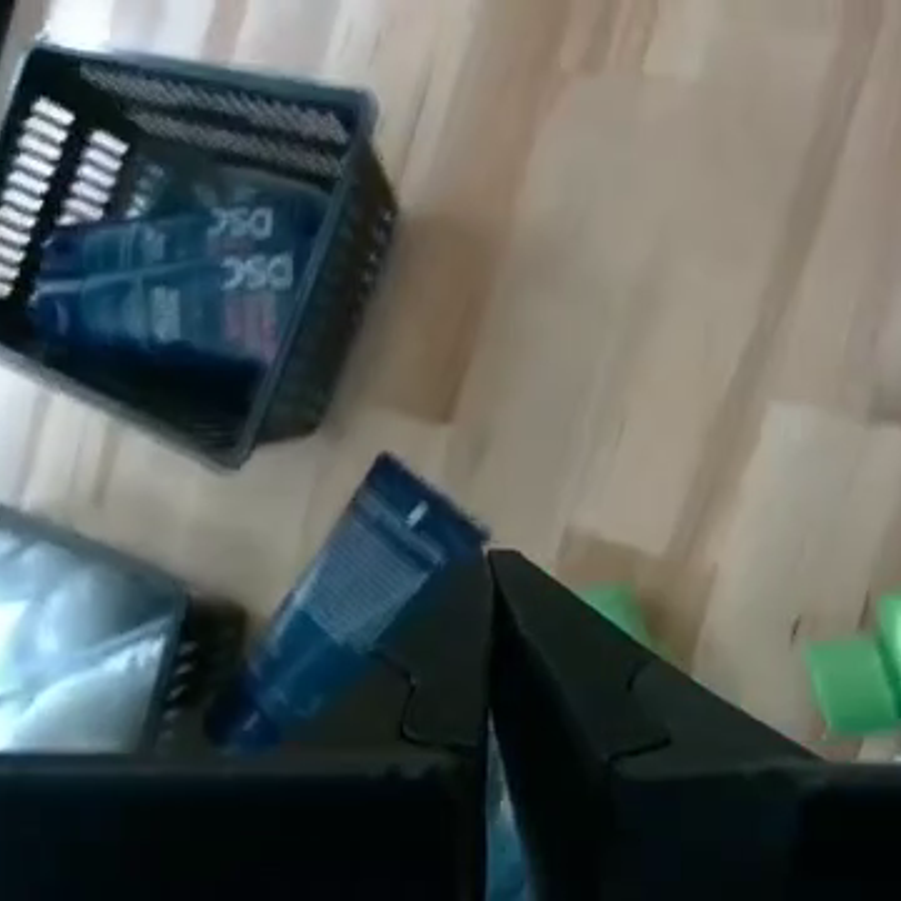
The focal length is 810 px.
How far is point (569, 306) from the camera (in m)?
0.247
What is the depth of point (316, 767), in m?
0.036
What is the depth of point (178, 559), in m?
0.299
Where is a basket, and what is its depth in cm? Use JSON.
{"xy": [108, 111], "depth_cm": 30.4}
